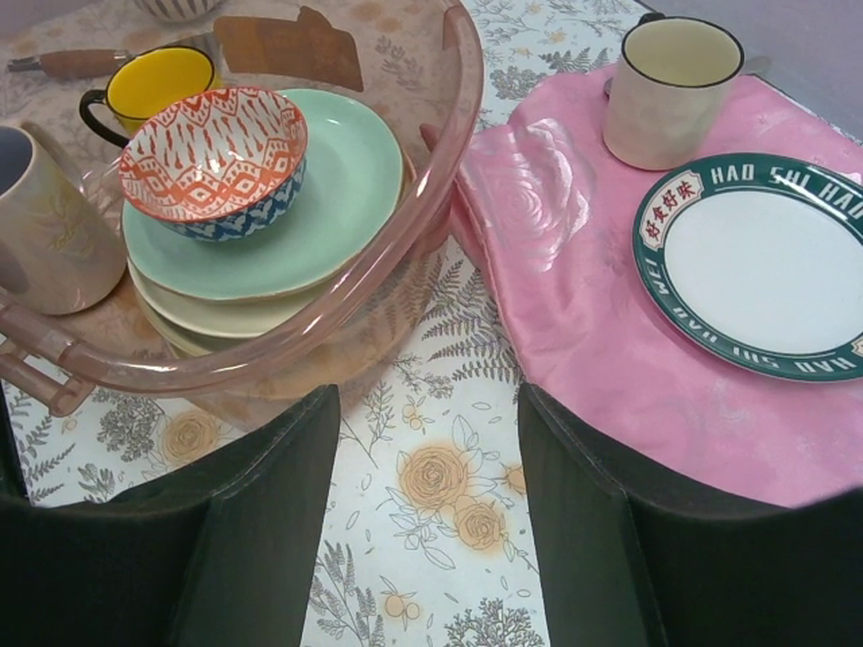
<question>On which side should I place a label so it sits over the yellow mug, left or right? Answer in JSON.</question>
<answer>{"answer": "left"}</answer>
<question>If the photo were rotated 180 degrees, which side would the yellow mug end up on, left or right? Answer in JSON.</question>
<answer>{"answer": "right"}</answer>
